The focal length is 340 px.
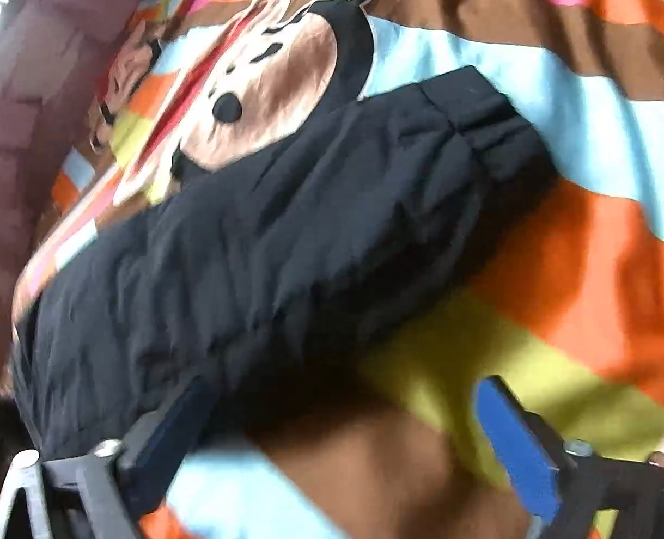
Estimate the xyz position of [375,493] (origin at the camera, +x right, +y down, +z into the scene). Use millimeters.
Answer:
(21, 109, 136)

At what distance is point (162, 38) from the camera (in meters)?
0.564

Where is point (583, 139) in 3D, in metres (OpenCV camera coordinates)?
(0.136, -0.073, 0.134)

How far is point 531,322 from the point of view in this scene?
13.3 centimetres

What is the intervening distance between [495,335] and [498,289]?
0.88 inches

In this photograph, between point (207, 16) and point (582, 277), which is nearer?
point (582, 277)

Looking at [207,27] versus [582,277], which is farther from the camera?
[207,27]

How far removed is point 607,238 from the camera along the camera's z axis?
0.114 m

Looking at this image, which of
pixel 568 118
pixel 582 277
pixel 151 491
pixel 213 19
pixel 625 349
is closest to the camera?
pixel 151 491

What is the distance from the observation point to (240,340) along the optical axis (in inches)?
5.80

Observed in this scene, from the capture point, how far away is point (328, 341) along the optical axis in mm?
153

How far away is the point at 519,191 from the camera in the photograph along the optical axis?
0.139 m

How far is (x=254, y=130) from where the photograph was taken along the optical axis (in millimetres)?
278

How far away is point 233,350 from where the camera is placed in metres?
0.148

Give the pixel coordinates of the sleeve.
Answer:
(267, 253)

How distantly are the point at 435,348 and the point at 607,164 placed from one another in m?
0.135

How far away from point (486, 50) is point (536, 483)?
0.247m

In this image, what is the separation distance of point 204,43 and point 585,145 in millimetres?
543
